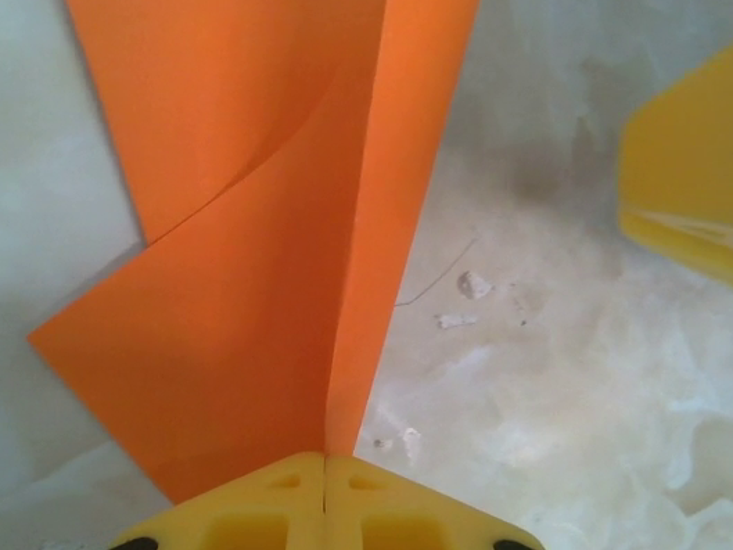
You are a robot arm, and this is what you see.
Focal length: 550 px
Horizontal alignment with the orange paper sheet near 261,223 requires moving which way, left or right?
left

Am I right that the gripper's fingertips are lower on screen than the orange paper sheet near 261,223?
yes

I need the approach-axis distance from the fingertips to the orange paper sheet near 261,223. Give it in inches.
1.4

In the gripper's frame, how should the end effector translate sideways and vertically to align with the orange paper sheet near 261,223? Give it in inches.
0.5 to the left / 1.4 up

